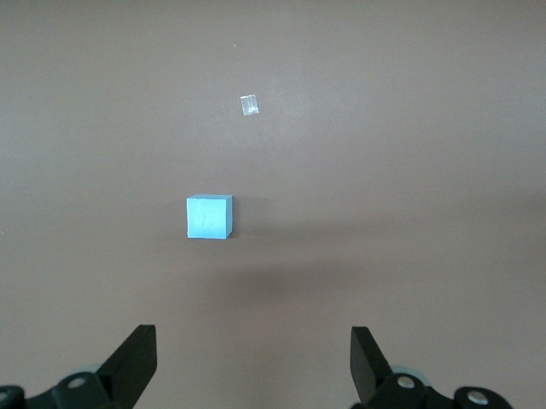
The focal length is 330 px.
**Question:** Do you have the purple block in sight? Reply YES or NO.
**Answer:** NO

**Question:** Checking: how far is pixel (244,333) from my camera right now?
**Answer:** about 59.5 centimeters

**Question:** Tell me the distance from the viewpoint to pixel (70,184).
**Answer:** about 55.4 centimeters

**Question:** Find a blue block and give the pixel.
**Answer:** (209,216)

